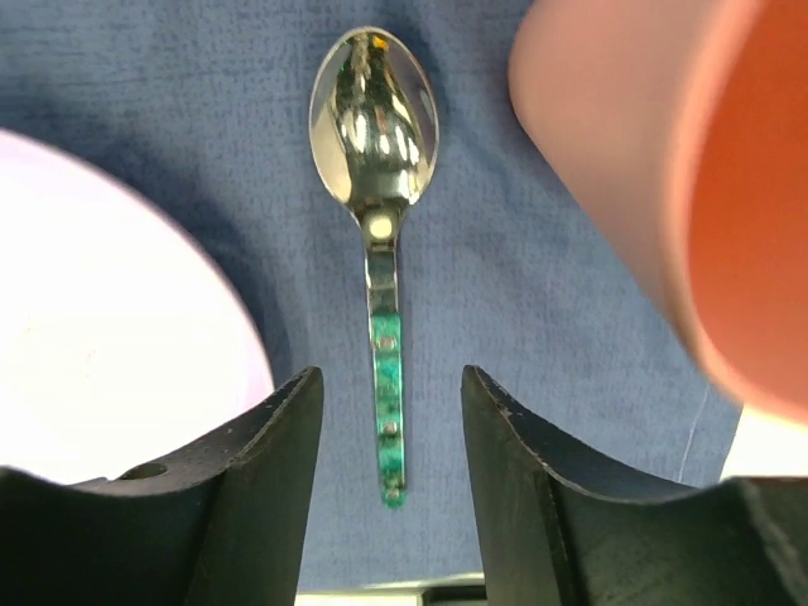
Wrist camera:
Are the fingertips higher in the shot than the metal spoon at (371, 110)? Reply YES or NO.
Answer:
NO
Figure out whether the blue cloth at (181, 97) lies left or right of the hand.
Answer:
left
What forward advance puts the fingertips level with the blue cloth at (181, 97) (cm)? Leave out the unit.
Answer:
7.5
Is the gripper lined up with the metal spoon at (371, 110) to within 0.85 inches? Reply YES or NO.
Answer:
NO
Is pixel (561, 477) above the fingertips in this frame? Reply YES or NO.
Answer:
NO
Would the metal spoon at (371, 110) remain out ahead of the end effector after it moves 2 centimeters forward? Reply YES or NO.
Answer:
YES
